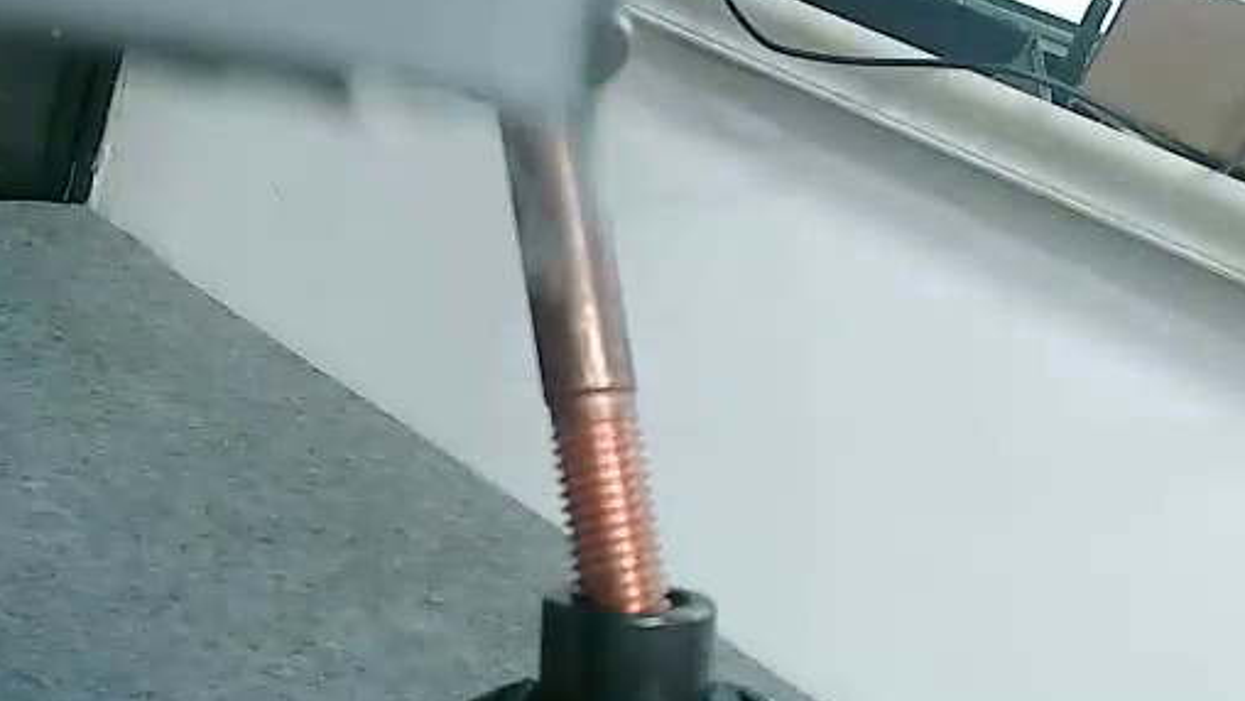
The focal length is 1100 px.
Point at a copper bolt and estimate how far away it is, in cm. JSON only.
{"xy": [574, 287], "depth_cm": 11.4}
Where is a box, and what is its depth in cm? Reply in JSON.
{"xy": [1194, 64], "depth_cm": 41.0}
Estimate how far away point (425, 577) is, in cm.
47.1
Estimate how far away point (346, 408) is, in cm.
60.0
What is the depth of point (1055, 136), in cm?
41.9
